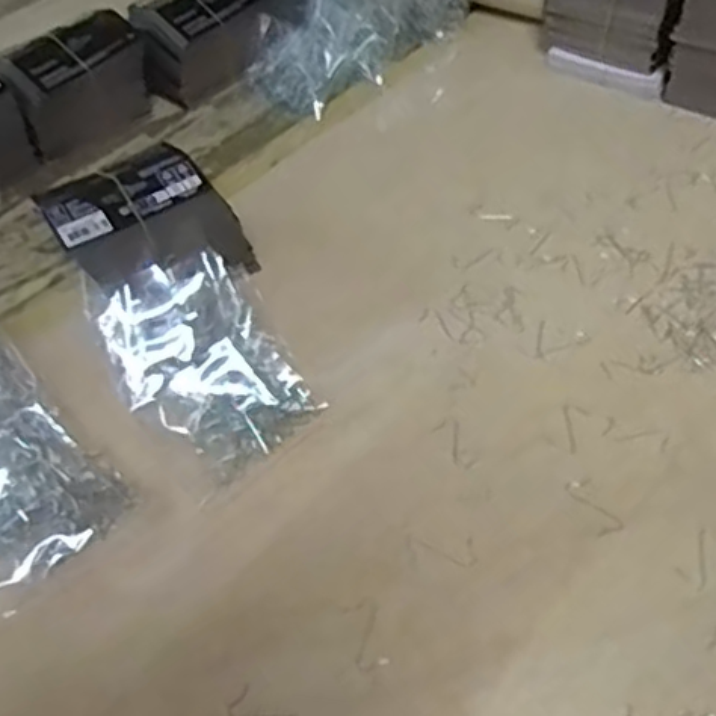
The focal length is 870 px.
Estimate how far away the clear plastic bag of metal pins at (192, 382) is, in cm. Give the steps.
Edge pixels: (142, 270), (262, 457)
Real span ≈ 13.4 cm
Apparent span = √((262 - 142)² + (457 - 270)²) = 222 px
Depth = focal length × real span / apparent span = 870 × 13.4 / 222 = 52.5 cm
